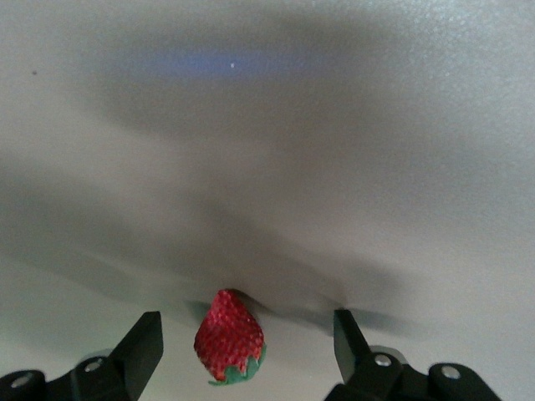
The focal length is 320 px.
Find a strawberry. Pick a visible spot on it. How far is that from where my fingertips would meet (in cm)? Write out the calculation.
Where the fingertips would meet: at (248, 319), depth ≈ 16.4 cm
Strawberry: at (229, 346), depth ≈ 14.2 cm
Forward = object depth - fingertip depth = 14.2 - 16.4 = -2.2 cm
Right of the fingertips ≈ -0.7 cm
Down from the fingertips ≈ 0.4 cm
Distance = sqrt(forward^2 + right^2 + down^2) = sqrt((-2.2)^2 + (-0.7)^2 + 0.4^2) = 2.3 cm
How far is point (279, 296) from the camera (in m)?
0.143
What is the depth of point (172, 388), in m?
0.195
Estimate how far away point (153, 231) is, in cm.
13.6
